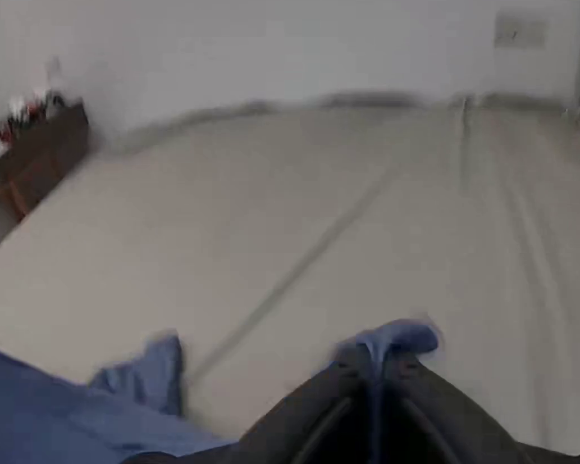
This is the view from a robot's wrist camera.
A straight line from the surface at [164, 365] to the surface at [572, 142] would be 97.8 cm long.
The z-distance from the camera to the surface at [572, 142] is 55.9 cm.
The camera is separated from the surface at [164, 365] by 39.6 cm.
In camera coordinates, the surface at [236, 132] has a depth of 103.4 cm.
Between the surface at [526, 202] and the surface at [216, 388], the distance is 56.7 cm.
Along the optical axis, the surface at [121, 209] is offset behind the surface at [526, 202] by 35.5 cm.
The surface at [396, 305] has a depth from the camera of 38.4 cm.
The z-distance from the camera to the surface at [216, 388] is 35.9 cm.
